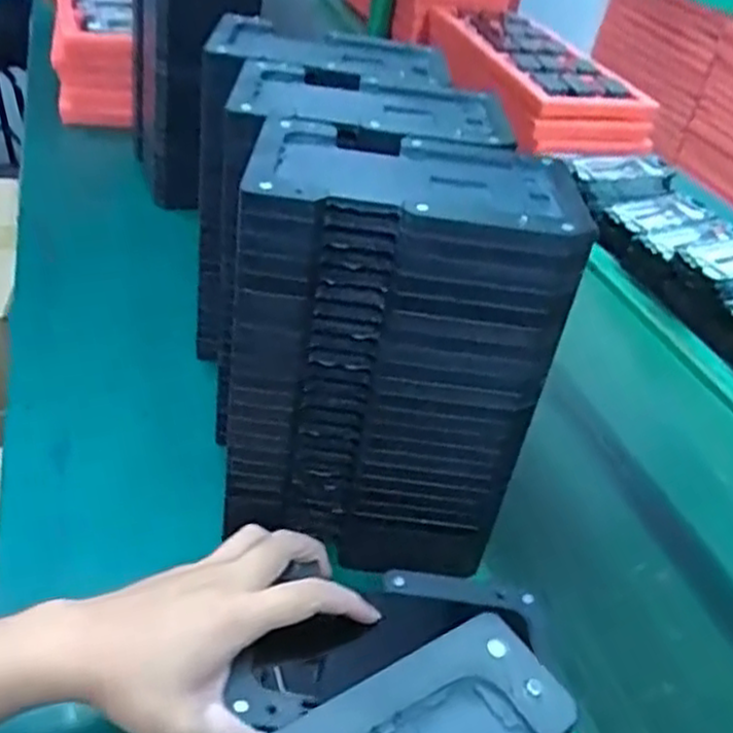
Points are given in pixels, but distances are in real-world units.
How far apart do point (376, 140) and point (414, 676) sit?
342 millimetres

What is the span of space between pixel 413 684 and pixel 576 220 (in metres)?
0.270

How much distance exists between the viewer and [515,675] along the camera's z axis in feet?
0.800

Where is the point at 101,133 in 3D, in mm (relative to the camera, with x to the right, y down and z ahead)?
(-390, -343, 1135)

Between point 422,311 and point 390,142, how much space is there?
12.1 cm

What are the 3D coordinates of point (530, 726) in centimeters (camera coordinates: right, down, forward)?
(5.0, 10.9, 23.3)

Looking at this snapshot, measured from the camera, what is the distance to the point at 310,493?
541 millimetres

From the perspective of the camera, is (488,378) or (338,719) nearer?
(338,719)

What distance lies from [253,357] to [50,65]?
0.875 m

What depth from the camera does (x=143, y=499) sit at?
127.0cm

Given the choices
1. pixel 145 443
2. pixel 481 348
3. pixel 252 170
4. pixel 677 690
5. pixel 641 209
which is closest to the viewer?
pixel 252 170

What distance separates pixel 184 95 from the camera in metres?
0.847

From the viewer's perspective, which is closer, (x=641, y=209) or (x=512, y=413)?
(x=512, y=413)

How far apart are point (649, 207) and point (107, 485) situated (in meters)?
0.959

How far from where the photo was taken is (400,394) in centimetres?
46.8

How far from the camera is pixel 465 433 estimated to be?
1.597 ft

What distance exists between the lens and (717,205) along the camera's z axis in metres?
1.157

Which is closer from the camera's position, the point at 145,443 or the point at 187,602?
the point at 187,602

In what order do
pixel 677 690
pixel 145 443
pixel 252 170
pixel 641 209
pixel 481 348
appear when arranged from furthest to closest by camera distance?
pixel 145 443 > pixel 641 209 > pixel 677 690 > pixel 481 348 > pixel 252 170

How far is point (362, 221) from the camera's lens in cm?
42.3

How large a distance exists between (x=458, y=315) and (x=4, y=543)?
3.637 feet

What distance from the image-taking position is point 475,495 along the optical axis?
0.519 m

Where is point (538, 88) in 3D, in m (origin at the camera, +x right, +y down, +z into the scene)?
(0.285, -0.460, 1.276)
